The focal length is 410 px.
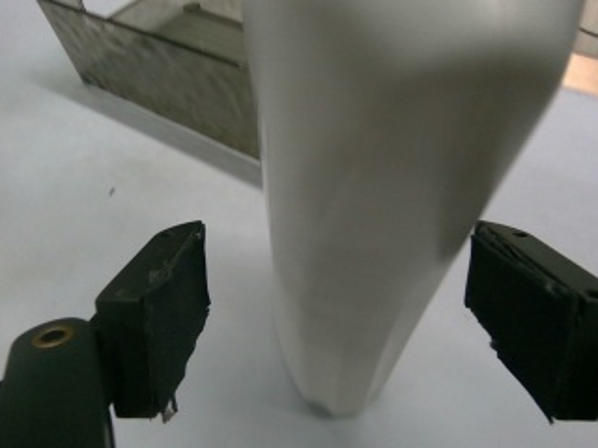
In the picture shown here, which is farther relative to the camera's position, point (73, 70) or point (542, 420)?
point (73, 70)

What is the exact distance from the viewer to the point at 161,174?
11.30 inches

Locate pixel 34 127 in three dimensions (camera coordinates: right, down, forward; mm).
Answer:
(-209, -76, 320)

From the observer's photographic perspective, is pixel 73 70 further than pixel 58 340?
Yes

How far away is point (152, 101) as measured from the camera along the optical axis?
0.310 metres

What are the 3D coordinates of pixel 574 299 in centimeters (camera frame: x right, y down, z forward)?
(4.5, 1.2, 6.6)

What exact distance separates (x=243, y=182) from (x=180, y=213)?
0.048 m

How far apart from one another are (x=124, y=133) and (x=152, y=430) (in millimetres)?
217

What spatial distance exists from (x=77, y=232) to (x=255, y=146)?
12.7cm

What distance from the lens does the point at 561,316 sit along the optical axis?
0.068 metres

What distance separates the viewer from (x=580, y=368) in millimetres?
68

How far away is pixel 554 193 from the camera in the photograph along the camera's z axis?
10.58 inches

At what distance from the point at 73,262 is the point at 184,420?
0.121 metres

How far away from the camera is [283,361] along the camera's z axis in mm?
210

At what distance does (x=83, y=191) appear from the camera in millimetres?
280

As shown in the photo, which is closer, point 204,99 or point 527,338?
point 527,338

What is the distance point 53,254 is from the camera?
251 mm

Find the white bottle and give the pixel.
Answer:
(374, 187)
